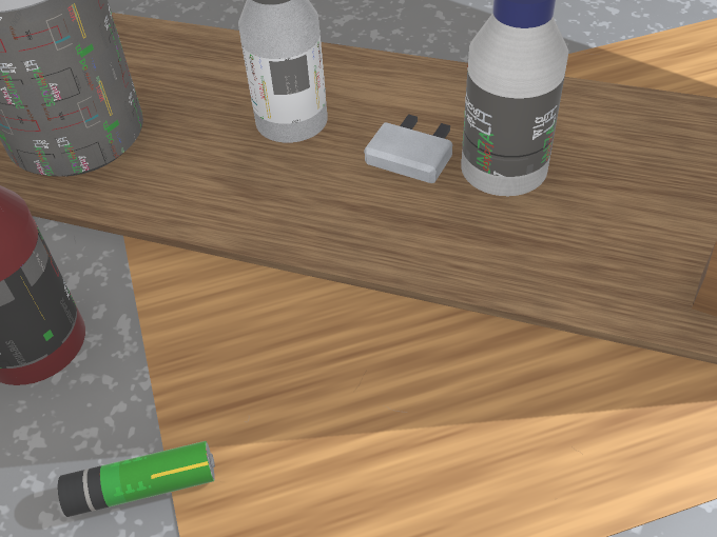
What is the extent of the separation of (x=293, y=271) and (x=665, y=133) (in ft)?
0.80

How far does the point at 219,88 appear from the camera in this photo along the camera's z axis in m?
0.55

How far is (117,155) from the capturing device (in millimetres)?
497

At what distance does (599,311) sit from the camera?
411 mm

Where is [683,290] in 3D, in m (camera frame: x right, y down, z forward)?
(0.167, 0.011, 0.418)

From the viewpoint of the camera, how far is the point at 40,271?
0.37 metres

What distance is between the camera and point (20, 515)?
359 millimetres

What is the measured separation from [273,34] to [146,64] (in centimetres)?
15.8

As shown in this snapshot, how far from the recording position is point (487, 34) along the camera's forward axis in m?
0.41

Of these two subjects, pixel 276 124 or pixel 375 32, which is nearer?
pixel 276 124

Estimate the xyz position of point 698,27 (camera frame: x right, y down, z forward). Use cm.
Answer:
(24.1, -17.0, 58.0)

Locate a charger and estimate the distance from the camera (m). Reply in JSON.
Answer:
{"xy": [410, 150], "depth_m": 0.478}

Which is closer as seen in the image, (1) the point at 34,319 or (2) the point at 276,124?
(1) the point at 34,319

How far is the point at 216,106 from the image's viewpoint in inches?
21.13

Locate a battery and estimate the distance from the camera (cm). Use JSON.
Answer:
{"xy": [135, 478], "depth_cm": 34.8}

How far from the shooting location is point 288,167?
49.3 centimetres

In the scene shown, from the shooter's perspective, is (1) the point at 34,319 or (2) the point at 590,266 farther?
(2) the point at 590,266

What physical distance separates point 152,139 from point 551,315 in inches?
10.79

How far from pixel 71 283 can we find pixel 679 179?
0.35 meters
